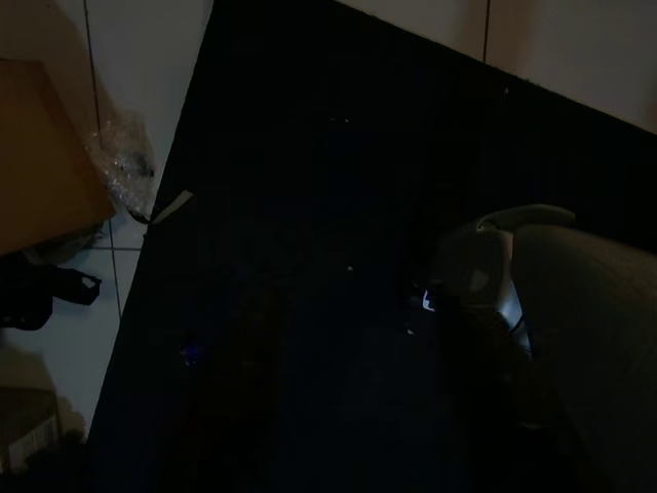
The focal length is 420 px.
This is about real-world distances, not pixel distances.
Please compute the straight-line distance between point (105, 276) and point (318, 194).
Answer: 399 mm
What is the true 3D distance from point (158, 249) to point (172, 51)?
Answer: 311 mm
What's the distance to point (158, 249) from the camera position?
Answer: 704 mm
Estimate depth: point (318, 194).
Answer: 665 mm
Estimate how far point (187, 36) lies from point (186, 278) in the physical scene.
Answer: 380 mm
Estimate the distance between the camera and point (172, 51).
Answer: 639 mm
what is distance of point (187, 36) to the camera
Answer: 632 mm
